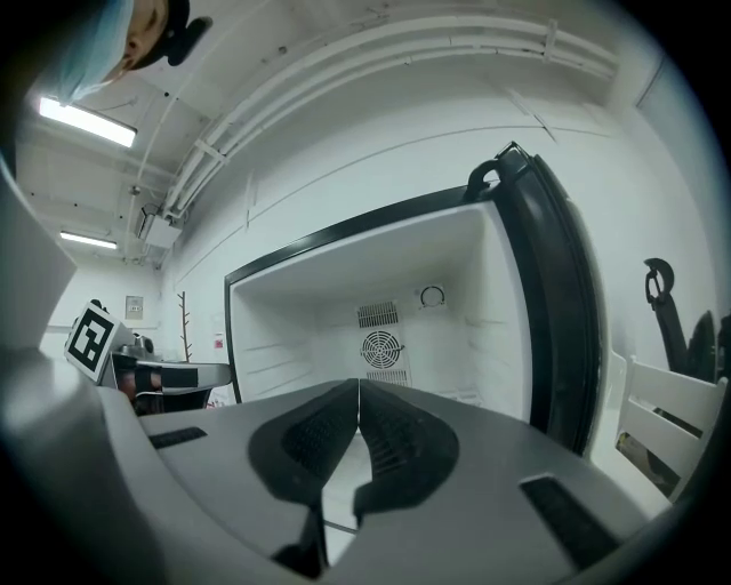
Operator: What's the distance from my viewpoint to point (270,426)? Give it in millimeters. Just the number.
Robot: 51
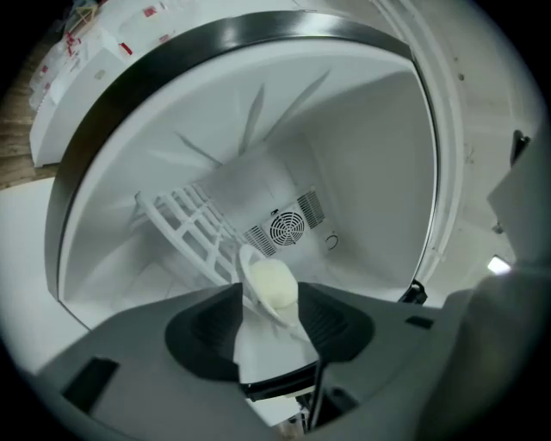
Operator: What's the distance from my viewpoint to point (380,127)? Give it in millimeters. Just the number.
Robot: 103
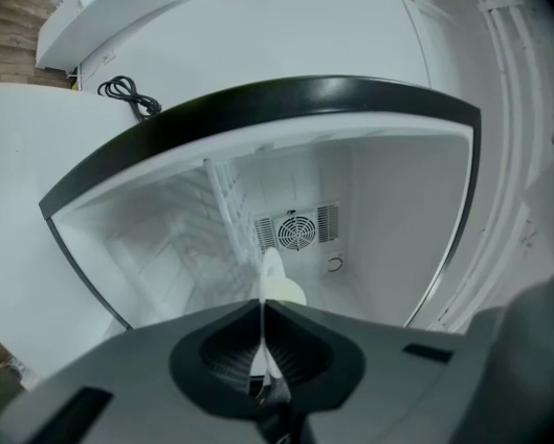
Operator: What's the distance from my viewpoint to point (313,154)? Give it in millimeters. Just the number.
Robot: 272
